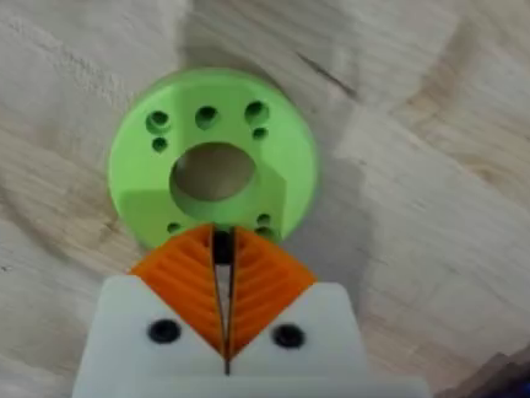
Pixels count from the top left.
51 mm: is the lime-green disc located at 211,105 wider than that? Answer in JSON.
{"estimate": true}
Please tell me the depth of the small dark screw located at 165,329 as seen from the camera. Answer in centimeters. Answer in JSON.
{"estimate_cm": 14.2}
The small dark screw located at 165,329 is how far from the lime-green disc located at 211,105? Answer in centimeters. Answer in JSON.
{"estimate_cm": 8.4}
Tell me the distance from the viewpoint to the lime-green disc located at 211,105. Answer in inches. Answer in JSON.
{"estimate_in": 6.7}
